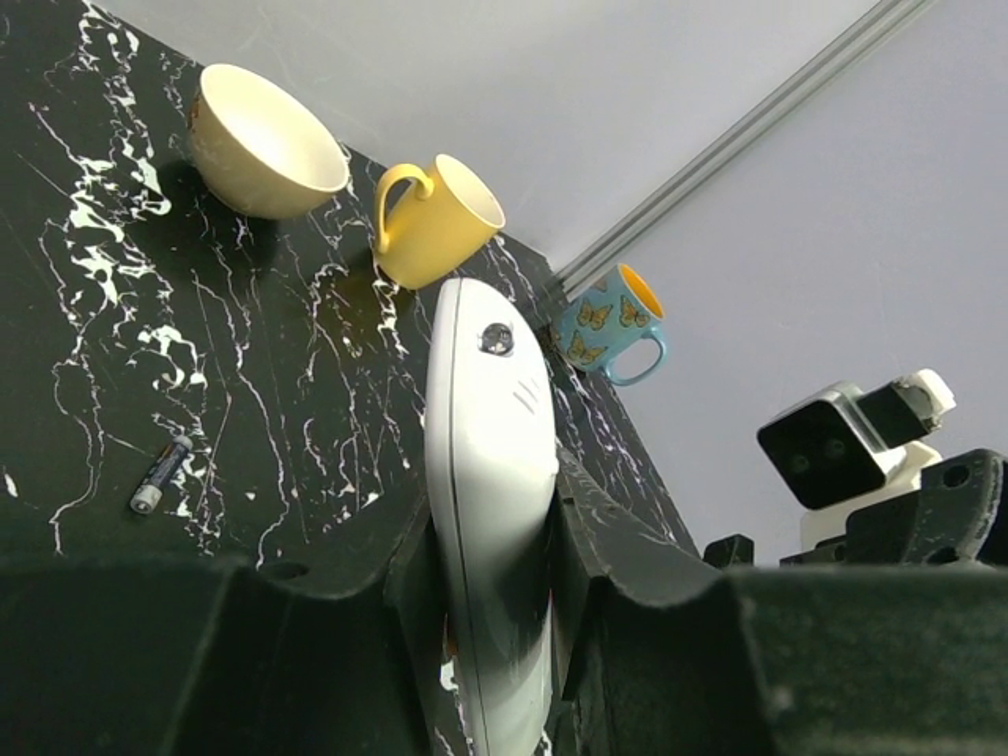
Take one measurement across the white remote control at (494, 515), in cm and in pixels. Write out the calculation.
Actual size ≈ 1.9 cm
Endpoints: (434, 519), (549, 513)
Apparent size = √((549 − 434)² + (519 − 513)²) = 115 px
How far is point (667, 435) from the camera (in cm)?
82.0
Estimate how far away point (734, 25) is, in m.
0.695
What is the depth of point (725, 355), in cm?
79.4
